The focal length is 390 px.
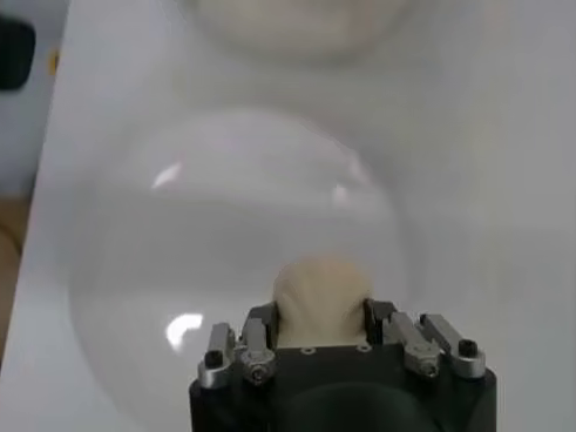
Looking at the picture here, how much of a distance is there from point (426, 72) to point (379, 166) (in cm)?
13.2

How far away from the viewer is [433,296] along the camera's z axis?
1.364 feet

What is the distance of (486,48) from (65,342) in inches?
22.02

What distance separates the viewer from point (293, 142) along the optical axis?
392 millimetres

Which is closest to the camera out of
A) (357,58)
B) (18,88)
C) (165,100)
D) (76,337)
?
(76,337)

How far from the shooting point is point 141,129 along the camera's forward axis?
383 mm

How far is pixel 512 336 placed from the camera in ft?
1.398

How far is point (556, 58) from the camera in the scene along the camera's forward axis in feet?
1.580

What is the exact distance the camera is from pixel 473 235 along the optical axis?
433 millimetres

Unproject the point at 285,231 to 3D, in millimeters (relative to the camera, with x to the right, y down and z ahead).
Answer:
(-2, 16, 391)

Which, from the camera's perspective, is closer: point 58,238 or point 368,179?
point 58,238

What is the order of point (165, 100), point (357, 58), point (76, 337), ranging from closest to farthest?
point (76, 337)
point (165, 100)
point (357, 58)

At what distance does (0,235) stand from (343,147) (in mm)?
990

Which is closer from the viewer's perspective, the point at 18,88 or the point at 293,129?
the point at 293,129

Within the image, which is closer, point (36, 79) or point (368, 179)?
point (368, 179)

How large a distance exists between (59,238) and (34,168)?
61.6cm

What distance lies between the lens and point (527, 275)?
439 millimetres

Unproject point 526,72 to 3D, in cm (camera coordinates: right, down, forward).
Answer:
(29.8, -18.0, 47.2)

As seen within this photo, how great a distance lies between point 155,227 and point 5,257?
86.6 cm

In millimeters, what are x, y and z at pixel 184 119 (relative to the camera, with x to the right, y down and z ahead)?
(-103, -96, 392)

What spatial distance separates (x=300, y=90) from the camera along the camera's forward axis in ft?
1.372

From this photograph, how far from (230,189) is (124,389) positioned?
207 millimetres

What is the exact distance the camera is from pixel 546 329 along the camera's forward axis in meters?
0.434
